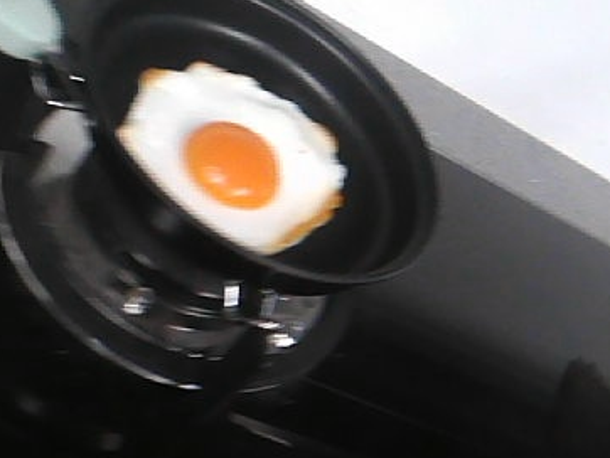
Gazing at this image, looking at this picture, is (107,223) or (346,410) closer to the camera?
(107,223)

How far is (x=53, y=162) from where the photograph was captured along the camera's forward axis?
34.8 centimetres

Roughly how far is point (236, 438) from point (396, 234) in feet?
0.35

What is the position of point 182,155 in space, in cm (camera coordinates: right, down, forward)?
(-4.6, -2.7, 30.9)

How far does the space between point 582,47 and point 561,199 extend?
115mm

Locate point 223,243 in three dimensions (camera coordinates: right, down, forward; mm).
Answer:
(-27, 5, 270)

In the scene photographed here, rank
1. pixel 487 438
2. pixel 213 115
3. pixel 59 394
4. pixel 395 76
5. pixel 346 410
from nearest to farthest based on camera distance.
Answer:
1. pixel 59 394
2. pixel 213 115
3. pixel 346 410
4. pixel 487 438
5. pixel 395 76

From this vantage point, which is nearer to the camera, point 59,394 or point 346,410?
point 59,394

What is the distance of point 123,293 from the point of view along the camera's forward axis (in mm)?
328

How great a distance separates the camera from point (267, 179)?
0.32 m

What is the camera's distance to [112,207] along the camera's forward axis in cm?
33.2

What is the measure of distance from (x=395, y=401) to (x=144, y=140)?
182 millimetres

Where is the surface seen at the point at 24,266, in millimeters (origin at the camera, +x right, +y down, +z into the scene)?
(-107, 15, 314)

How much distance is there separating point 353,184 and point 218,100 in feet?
0.26

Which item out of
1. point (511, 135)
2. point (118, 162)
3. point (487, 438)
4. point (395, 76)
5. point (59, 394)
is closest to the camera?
point (118, 162)

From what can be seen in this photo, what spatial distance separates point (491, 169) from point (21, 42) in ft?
1.40

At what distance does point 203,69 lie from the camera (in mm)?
345

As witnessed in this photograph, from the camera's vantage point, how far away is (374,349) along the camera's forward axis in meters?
0.41

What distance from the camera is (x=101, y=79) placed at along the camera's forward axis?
1.035 ft

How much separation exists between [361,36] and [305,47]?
0.787 feet

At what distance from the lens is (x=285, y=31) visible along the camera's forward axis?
39.5 centimetres

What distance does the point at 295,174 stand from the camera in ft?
1.09

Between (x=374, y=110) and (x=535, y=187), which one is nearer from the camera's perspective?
(x=374, y=110)
